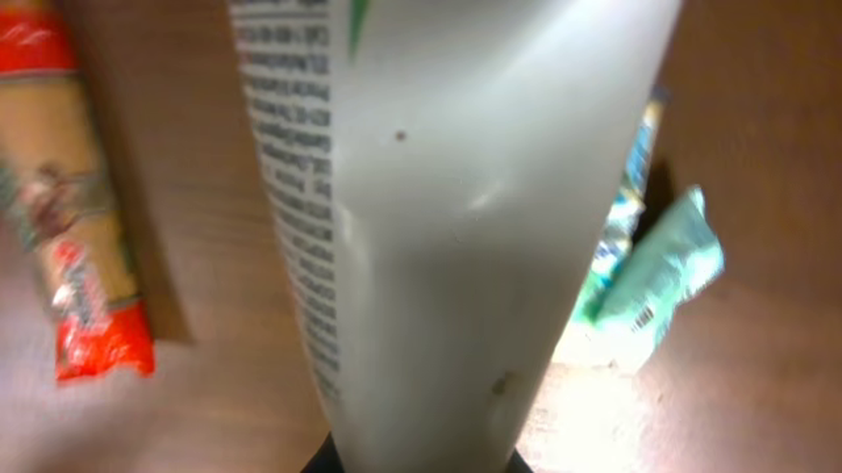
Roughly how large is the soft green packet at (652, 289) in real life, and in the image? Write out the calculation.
Real size ~ 12.2 cm
Endpoints: (599, 352), (707, 225)
Size in the image = sqrt((707 - 599)**2 + (352 - 225)**2) = 167 px
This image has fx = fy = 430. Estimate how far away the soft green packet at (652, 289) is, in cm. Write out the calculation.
Distance from the camera = focal length * real size / size in the image = 430 * 12.2 / 167 = 31.4 cm
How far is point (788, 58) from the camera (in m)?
0.315
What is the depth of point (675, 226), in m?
0.307
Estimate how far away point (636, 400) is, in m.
0.376
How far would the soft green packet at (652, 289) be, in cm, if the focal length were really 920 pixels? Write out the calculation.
Distance from the camera = focal length * real size / size in the image = 920 * 12.2 / 167 = 67.2 cm
